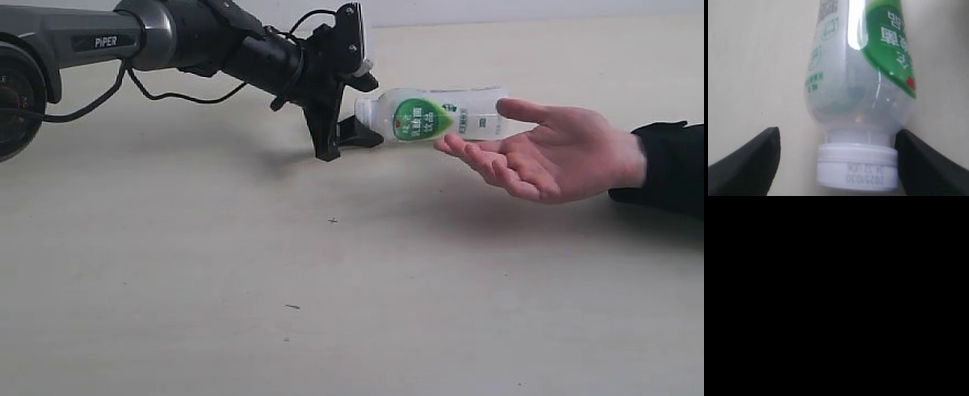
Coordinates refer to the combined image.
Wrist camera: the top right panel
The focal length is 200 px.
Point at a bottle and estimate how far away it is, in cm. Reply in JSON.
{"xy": [842, 94], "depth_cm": 9.2}
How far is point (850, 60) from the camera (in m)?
0.093
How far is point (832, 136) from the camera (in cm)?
9.6
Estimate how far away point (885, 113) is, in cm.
9.3
